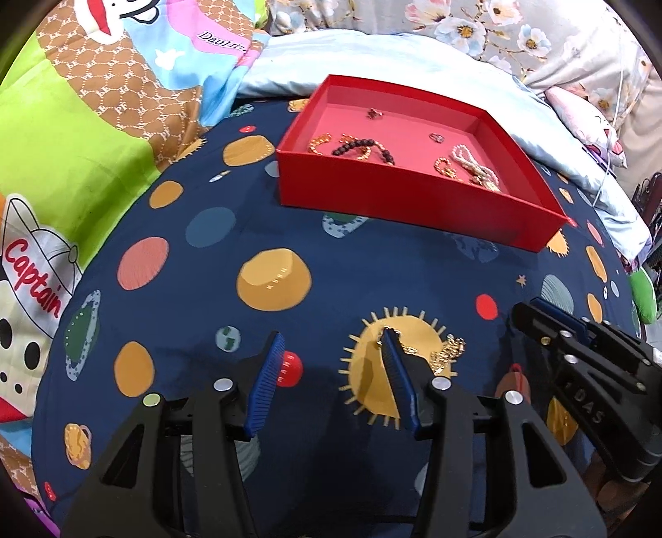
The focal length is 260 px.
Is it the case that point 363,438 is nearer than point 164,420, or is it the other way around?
point 164,420

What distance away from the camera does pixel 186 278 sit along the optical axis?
150mm

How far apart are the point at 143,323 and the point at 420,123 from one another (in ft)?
1.26

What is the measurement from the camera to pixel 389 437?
0.11 m

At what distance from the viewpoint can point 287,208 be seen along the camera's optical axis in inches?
7.38

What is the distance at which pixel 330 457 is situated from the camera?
10.1 cm

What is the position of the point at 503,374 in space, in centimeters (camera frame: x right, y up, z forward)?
(11.2, -6.8, 12.7)

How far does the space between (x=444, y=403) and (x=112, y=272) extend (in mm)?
228

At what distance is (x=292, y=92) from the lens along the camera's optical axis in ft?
1.01

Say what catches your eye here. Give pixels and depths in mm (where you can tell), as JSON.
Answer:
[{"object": "cartoon monkey quilt", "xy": [83, 145]}, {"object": "red tray", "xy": [413, 206], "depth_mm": 170}, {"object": "black clover", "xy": [447, 352], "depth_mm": 136}, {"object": "pale blue pillow", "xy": [413, 62], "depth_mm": 492}]

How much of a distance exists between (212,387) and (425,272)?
0.472 feet

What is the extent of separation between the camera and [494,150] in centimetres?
26.1

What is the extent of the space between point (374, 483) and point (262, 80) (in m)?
0.46

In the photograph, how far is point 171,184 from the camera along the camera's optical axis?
20.5 cm

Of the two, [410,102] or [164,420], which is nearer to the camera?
[164,420]

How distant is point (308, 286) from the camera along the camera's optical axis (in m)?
0.15

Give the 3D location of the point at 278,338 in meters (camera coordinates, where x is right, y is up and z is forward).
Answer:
(-0.023, -0.031, 0.109)

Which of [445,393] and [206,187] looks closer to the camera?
[445,393]
